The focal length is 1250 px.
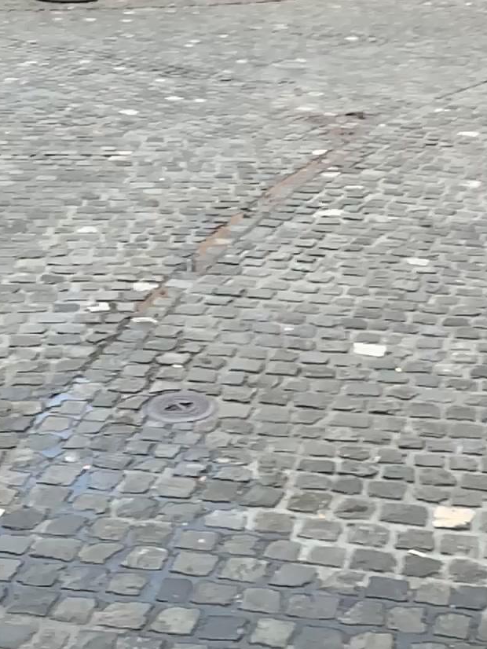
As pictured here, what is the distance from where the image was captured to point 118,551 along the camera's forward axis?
2.87m

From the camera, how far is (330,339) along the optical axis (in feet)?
13.6

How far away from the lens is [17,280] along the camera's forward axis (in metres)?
4.64

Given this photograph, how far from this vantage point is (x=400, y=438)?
11.3 feet

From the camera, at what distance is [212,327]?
4.24 m

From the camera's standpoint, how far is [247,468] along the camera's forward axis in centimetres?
327
